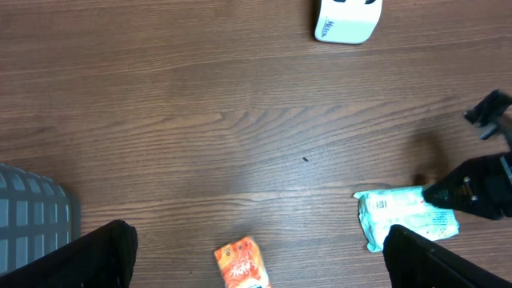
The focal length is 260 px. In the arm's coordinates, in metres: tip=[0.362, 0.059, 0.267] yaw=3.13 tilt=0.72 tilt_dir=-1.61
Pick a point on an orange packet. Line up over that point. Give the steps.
Orange packet: pixel (238, 256)
Spot straight below the gripper: (250, 220)
Error right in the image: about -0.014 m
Error up in the image: about -0.042 m
Image right, in the arm's axes = (cos(yaw), sin(yaw)) = (cos(3.13), sin(3.13)) = (-1.000, 0.012)
Image up, in the arm's axes = (-sin(yaw), cos(yaw)) = (-0.012, -1.000)
Move = error right * image right + error up * image up = -0.014 * (-1.000, 0.012) + (-0.042) * (-0.012, -1.000) = (0.015, 0.042) m
New position = tip + move = (0.362, 0.059) + (0.015, 0.042) = (0.377, 0.101) m
Length of the move = sqrt(0.015^2 + 0.042^2) = 0.045 m
Lined up before the move (within 0.02 m)? 0.045 >= 0.02, so no
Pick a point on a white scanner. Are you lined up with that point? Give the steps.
White scanner: pixel (349, 17)
Spot straight below the gripper: (250, 220)
Error right in the image: about 0.140 m
Error up in the image: about 0.291 m
Image right, in the arm's axes = (cos(yaw), sin(yaw)) = (cos(3.13), sin(3.13)) = (-1.000, 0.012)
Image up, in the arm's axes = (-sin(yaw), cos(yaw)) = (-0.012, -1.000)
Move = error right * image right + error up * image up = 0.140 * (-1.000, 0.012) + 0.291 * (-0.012, -1.000) = (-0.143, -0.289) m
New position = tip + move = (0.362, 0.059) + (-0.143, -0.289) = (0.219, -0.230) m
Length of the move = sqrt((-0.143)^2 + (-0.289)^2) = 0.322 m
Lined up (within 0.02 m)? 0.322 >= 0.02, so no
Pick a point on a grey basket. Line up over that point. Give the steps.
Grey basket: pixel (40, 209)
Spot straight below the gripper: (250, 220)
Error right in the image: about -0.214 m
Error up in the image: about 0.011 m
Image right, in the arm's axes = (cos(yaw), sin(yaw)) = (cos(3.13), sin(3.13)) = (-1.000, 0.012)
Image up, in the arm's axes = (-sin(yaw), cos(yaw)) = (-0.012, -1.000)
Move = error right * image right + error up * image up = -0.214 * (-1.000, 0.012) + 0.011 * (-0.012, -1.000) = (0.214, -0.014) m
New position = tip + move = (0.362, 0.059) + (0.214, -0.014) = (0.576, 0.045) m
Length of the move = sqrt(0.214^2 + (-0.014)^2) = 0.214 m
Lined up before the move (within 0.02 m)? 0.214 >= 0.02, so no
